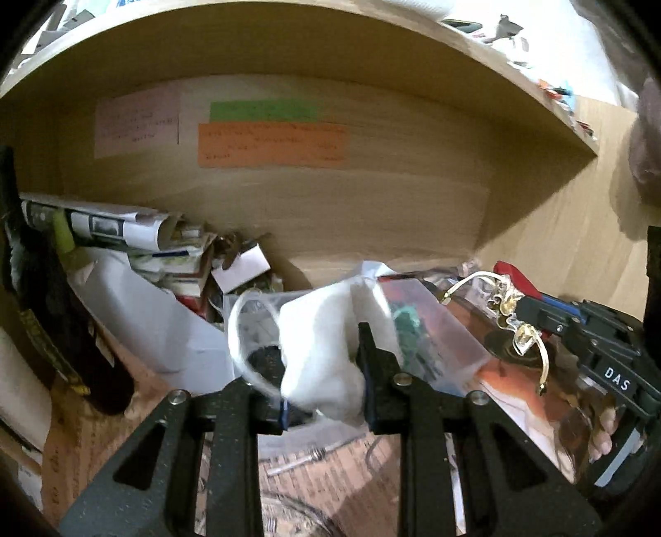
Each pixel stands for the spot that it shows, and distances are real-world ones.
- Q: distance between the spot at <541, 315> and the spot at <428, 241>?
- Roughly 347 mm.
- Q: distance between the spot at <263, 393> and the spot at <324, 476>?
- Roughly 181 mm.
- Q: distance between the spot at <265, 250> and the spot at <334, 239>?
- Roughly 111 mm.
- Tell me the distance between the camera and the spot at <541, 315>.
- Roughly 124 mm.
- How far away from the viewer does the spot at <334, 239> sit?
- Roughly 406 mm.
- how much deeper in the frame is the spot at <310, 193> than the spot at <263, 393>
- Roughly 284 mm.
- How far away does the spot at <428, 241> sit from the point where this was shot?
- Roughly 457 mm.
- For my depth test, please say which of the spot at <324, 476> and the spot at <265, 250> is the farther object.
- The spot at <265, 250>.
